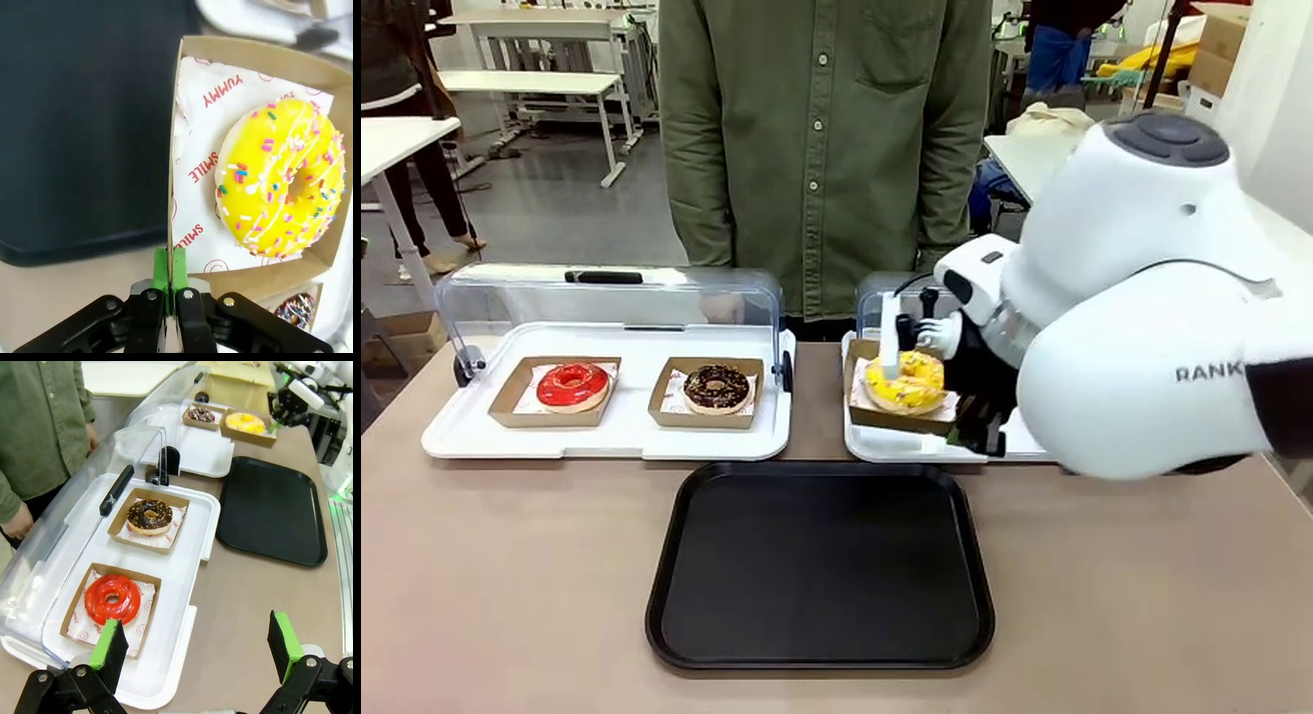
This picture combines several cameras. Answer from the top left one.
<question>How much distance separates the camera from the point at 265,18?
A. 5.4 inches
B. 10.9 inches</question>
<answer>B</answer>
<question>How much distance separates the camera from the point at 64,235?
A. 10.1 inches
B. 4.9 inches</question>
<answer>A</answer>
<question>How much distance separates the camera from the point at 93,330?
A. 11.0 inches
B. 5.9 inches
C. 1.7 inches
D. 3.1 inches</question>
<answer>D</answer>
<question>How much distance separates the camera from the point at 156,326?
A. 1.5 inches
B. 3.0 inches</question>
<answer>B</answer>
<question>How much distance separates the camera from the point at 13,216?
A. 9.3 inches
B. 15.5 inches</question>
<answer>A</answer>
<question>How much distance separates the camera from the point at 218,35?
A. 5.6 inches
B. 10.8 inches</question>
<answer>B</answer>
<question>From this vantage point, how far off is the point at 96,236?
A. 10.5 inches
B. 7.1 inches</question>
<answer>A</answer>
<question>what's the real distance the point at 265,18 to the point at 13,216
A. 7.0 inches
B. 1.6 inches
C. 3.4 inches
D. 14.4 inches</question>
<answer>D</answer>
